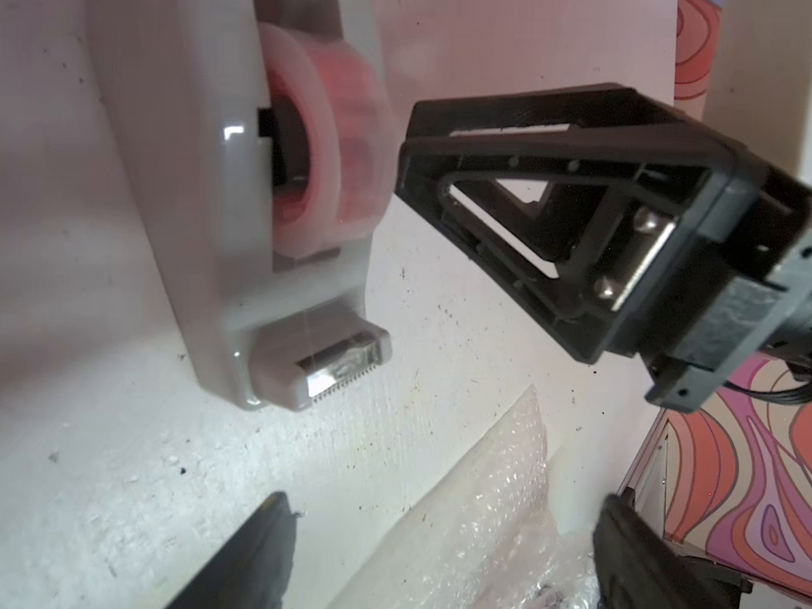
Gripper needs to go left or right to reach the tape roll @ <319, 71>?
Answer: Left.
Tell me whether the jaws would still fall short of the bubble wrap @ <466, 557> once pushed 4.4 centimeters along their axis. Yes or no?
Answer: Yes.
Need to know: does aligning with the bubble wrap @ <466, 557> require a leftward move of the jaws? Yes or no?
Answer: No.
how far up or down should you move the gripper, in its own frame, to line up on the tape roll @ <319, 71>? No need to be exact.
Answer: Up 9 centimeters.
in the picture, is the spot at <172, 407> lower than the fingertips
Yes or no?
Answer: No.
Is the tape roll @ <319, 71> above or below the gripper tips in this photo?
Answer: Above.
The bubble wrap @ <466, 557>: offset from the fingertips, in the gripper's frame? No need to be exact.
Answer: Right 2 centimeters, then down 17 centimeters, then forward 10 centimeters.
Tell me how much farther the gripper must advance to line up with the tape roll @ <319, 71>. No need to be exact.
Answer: 3 centimeters.
